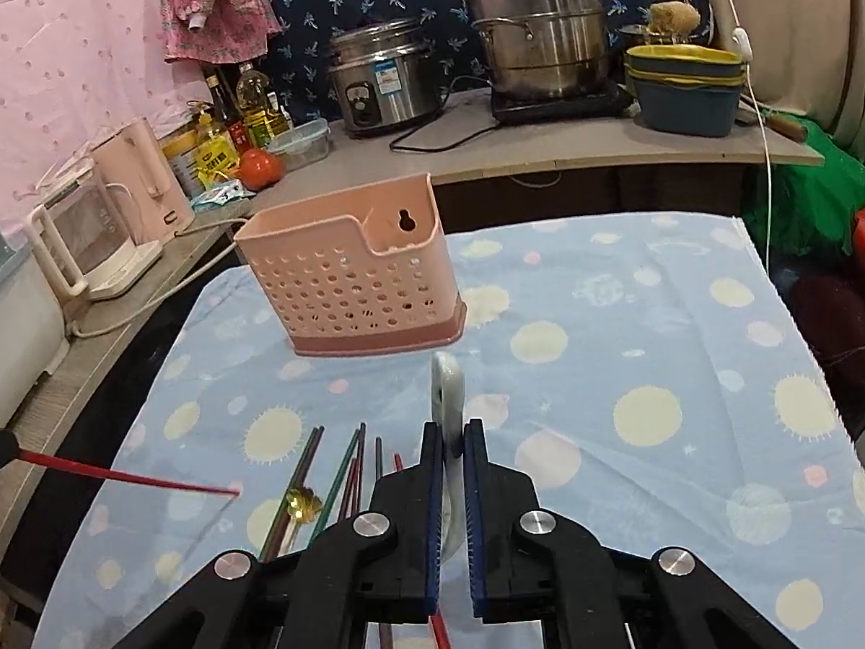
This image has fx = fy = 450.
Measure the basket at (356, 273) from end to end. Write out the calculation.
Actual span ~ 15.8 cm
Endpoints: (329, 194), (371, 354)
Span in the image = sqrt((371 - 329)**2 + (354 - 194)**2) = 165 px
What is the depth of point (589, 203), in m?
0.794
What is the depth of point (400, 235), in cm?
41.1
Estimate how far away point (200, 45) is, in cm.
89.1
